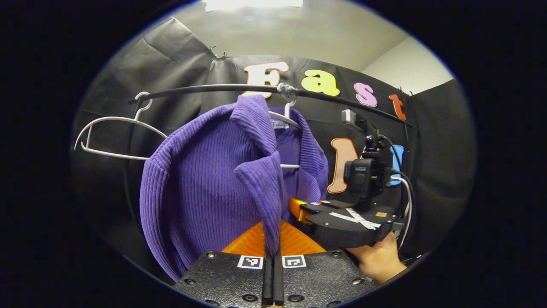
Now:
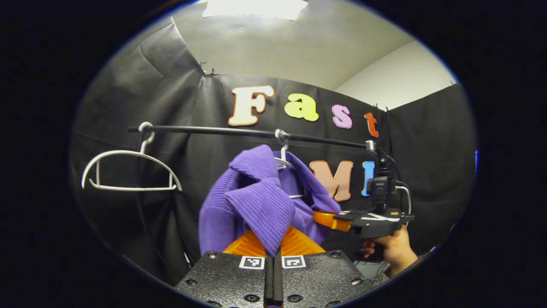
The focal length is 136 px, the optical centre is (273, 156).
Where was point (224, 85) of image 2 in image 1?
[237, 65]
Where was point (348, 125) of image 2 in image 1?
[373, 104]
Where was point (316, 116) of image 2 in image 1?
[337, 91]
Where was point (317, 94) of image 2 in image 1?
[336, 71]
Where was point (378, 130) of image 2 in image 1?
[405, 113]
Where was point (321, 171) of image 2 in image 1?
[344, 150]
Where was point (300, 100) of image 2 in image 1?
[318, 75]
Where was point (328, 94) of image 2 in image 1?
[349, 73]
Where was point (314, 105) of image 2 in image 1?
[334, 81]
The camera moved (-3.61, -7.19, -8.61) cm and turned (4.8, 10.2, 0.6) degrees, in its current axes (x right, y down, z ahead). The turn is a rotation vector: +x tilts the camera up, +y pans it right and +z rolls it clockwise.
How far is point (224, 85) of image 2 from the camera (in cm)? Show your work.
Match in image 1: (237, 65)
Lens distortion: too large to triangulate
Depth by eye ≈ 77.9 cm
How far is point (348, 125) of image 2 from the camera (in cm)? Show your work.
Match in image 1: (373, 104)
Lens distortion: too large to triangulate
Depth by eye ≈ 84.2 cm
